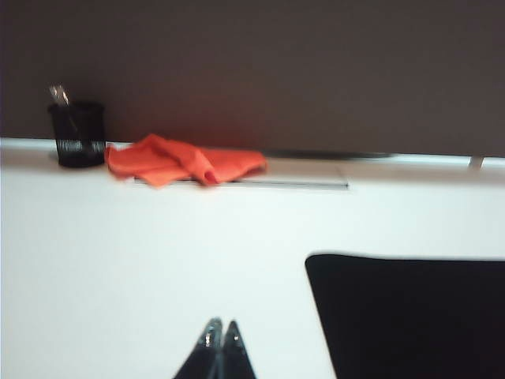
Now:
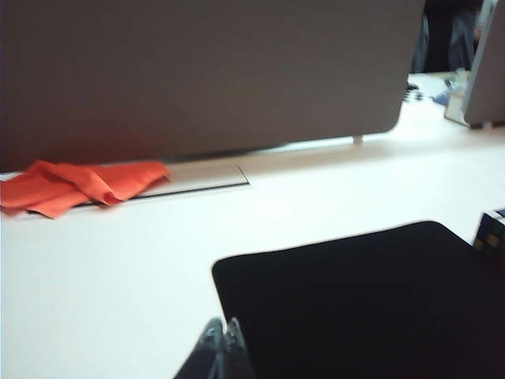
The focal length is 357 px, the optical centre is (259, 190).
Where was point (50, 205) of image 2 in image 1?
[155, 175]
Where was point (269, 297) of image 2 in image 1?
[369, 304]
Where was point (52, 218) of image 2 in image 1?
[155, 188]
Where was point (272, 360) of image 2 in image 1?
[372, 372]
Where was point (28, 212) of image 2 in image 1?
[135, 179]
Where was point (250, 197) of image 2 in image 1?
[347, 201]
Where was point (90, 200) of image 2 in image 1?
[191, 177]
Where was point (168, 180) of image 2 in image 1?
[265, 171]
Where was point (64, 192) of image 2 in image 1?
[169, 166]
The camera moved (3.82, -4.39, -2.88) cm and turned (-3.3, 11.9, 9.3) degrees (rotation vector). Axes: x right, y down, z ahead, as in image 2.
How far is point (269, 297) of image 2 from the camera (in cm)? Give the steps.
Match in image 1: (369, 304)
Lens distortion: small
Corrected for the turn = (369, 304) rotated by (3.3, -11.9, -9.3) degrees = (305, 265)
Shift in x = 305 − 269 = 36 px
Pixels from centre = 305 − 259 = 46 px
Depth = (focal length × move right − pixels from centre × move ahead) ÷ shift = (357 × 3.82 − 46 × (-2.88)) ÷ 36 = (1363.74 − (-132.48)) ÷ 36 = 1496.22 ÷ 36 = 41.6 cm
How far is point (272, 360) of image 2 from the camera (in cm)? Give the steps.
Match in image 1: (372, 372)
Lens distortion: small
Corrected for the turn = (372, 372) rotated by (3.3, -11.9, -9.3) degrees = (317, 326)
Shift in x = 317 − 272 = 45 px
Pixels from centre = 317 − 259 = 58 px
Depth = (focal length × move right − pixels from centre × move ahead) ÷ shift = (357 × 3.82 − 58 × (-2.88)) ÷ 45 = (1363.74 − (-167.04)) ÷ 45 = 1530.78 ÷ 45 = 34.0 cm
